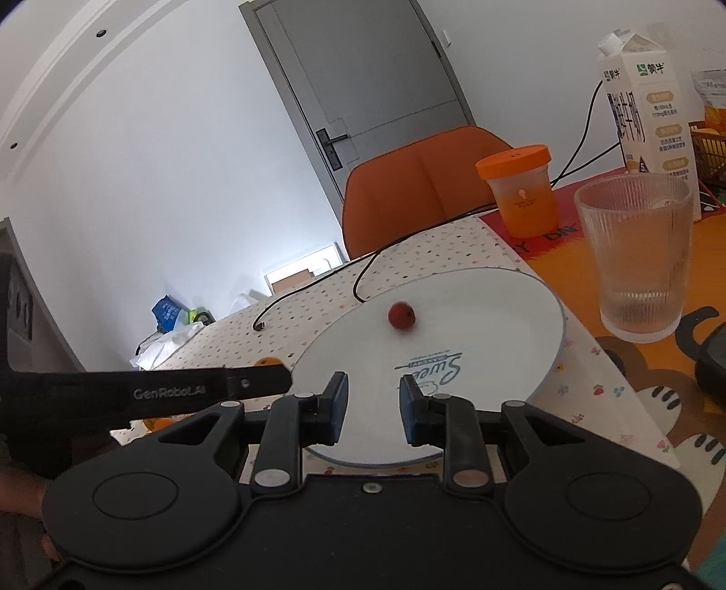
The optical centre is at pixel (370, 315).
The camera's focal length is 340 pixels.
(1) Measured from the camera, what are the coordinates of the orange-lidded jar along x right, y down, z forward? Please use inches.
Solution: (7.3, -5.1, 14.8)
